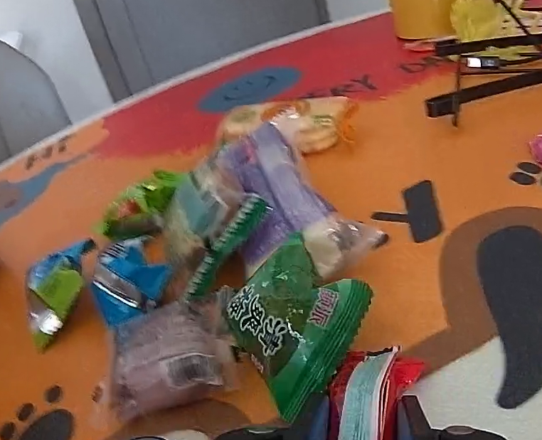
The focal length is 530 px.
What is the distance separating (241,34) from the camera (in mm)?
1946

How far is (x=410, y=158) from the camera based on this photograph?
293mm

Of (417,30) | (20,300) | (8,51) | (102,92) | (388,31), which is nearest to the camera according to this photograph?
(20,300)

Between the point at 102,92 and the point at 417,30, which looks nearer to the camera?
the point at 417,30

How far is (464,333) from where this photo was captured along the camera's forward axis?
0.601 feet

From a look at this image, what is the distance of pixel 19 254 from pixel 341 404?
30.3 cm

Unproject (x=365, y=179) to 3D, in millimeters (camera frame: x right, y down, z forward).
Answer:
(51, -23, 288)

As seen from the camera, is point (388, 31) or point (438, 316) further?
point (388, 31)

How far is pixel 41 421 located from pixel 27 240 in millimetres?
185

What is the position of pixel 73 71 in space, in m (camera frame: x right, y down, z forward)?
(-0.742, -0.556, 1.826)

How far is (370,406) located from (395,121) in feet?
0.81

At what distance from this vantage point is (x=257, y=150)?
0.905 ft

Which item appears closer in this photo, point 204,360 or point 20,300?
point 204,360

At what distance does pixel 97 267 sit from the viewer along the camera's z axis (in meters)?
0.24

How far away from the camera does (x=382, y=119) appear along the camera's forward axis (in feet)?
1.12

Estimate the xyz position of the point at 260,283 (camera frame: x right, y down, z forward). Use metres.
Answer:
(-0.004, 0.022, 0.186)

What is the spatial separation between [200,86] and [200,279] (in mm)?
328

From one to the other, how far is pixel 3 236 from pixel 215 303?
0.833ft

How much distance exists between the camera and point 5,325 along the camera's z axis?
0.931 ft

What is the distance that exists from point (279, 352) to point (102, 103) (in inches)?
75.96

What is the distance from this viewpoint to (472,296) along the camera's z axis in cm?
19.6

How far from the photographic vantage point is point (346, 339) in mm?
164

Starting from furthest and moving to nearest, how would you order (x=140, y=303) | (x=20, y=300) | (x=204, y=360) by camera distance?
1. (x=20, y=300)
2. (x=140, y=303)
3. (x=204, y=360)
